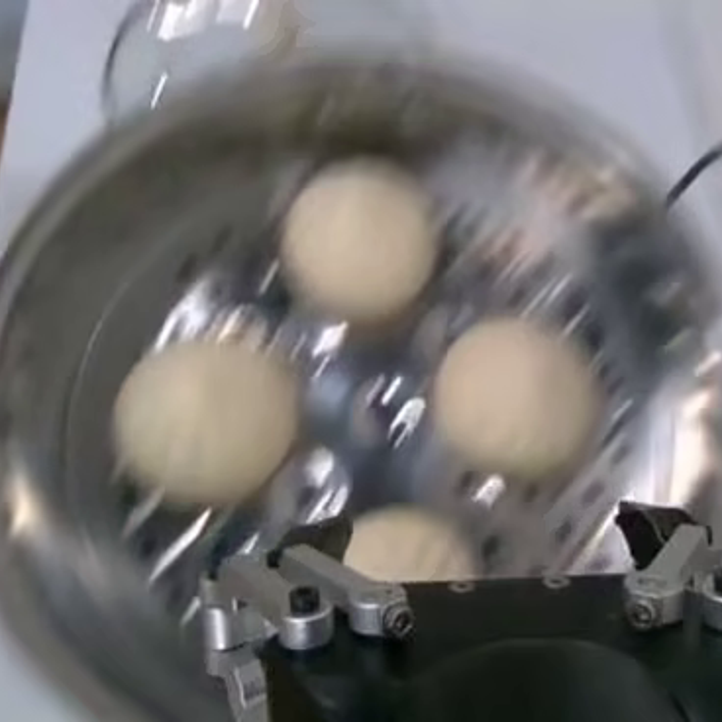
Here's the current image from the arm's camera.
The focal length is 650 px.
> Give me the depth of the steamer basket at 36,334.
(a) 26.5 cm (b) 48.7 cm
a
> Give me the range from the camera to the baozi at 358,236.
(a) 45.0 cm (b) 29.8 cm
b
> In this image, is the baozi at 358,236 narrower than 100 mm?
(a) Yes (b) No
a
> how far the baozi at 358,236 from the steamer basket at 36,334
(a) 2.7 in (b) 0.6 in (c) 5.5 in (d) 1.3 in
c
